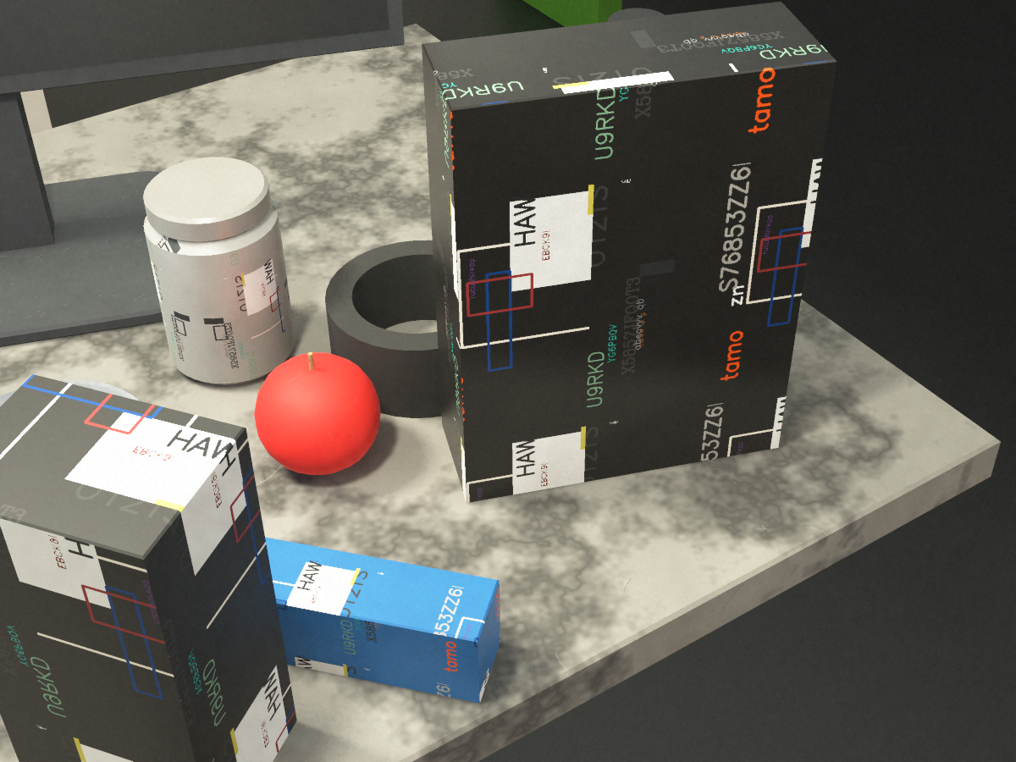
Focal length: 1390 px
How far off is the jar at column 219, row 269 from whoever took this picture? -> 74.3cm
Which one is less deep in the scene, point column 267, row 25 or the box at column 621, row 240? -> the box at column 621, row 240
Measure the straight-line distance from the jar at column 219, row 269 to the box at column 621, row 240. -> 23.0cm
Given point column 321, row 729 and point column 109, row 229, return the one closer to the camera. -> point column 321, row 729
how about point column 803, row 317, is it farther than 160cm from the camera -> no
What's the camera's distance to point column 151, row 19? -> 81.0cm
